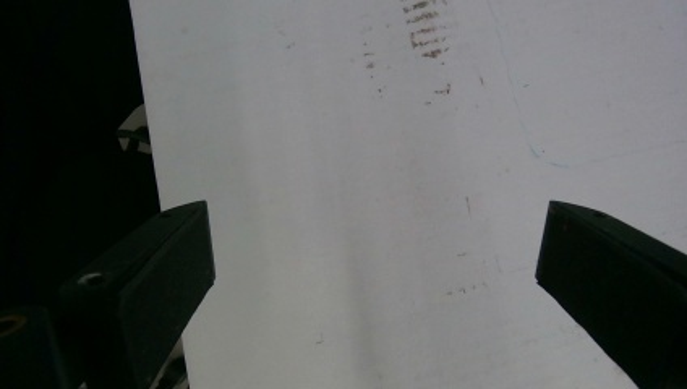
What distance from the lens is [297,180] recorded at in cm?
27.9

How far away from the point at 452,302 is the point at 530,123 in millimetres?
162

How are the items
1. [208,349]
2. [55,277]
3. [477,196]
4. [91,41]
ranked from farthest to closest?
[91,41]
[55,277]
[477,196]
[208,349]

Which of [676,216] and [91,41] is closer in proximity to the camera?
[676,216]

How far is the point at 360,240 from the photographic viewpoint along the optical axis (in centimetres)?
27.7

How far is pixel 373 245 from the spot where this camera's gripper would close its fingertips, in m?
0.17

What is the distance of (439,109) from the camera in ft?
0.96

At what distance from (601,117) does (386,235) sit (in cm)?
21.3

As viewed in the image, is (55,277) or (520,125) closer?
(520,125)

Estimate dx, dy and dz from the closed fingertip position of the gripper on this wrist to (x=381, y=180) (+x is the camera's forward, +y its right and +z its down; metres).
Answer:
(0.170, 0.022, -0.017)

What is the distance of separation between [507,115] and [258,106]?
0.21m

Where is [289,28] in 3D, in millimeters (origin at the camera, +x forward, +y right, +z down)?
(292, -45, -138)

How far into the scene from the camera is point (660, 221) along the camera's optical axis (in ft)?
0.96

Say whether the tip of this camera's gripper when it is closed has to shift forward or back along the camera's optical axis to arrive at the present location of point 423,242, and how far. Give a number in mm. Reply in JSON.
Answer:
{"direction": "forward", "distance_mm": 167}

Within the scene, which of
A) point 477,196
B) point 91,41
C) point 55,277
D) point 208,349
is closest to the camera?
point 208,349

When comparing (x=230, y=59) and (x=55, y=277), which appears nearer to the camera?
(x=230, y=59)

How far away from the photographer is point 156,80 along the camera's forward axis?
281mm

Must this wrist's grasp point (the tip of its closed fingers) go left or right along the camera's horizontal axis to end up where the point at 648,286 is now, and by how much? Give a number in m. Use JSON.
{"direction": "right", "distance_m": 0.048}

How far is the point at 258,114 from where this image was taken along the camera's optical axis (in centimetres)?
28.3

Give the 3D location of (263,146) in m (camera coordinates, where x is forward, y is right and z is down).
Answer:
(0.281, -0.063, -0.038)

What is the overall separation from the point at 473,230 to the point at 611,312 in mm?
214

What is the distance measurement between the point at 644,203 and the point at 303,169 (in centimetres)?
28.5

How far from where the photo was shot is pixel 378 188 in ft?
0.93

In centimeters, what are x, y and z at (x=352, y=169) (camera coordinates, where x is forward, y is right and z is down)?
(28.2, 0.8, -2.0)

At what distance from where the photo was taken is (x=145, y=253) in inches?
2.72

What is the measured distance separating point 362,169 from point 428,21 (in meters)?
0.14

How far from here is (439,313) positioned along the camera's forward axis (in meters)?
0.27
